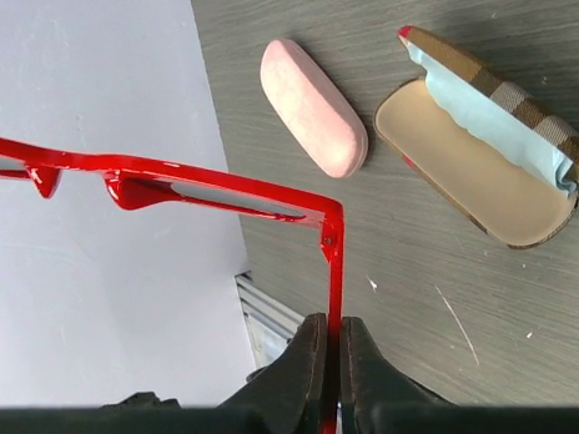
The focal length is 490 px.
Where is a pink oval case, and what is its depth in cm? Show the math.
Position in the image: (305, 97)
Opposite edges: (286, 127), (336, 88)
Apparent span = √((336 - 286)² + (127 - 88)²) = 63 px
Physical span ≈ 6.3 cm
Depth = focal length × physical span / apparent span = 490 × 6.3 / 63 = 49.0 cm
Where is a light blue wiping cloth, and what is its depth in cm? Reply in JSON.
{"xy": [468, 106], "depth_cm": 32.7}
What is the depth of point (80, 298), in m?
0.717
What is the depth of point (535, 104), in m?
0.258
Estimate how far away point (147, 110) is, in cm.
70.5
